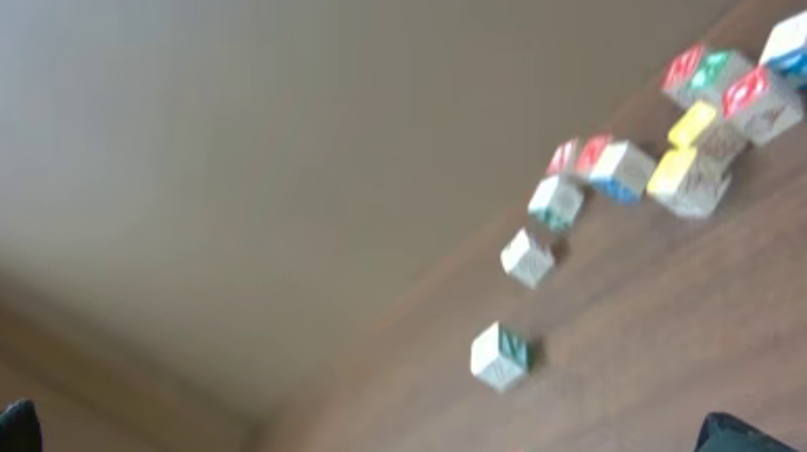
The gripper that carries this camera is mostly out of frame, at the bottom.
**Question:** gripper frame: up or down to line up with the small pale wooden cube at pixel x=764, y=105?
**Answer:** down

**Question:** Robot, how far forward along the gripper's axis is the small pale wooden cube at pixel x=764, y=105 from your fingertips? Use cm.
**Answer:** 30.4

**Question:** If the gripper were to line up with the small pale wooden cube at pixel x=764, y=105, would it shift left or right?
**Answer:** right

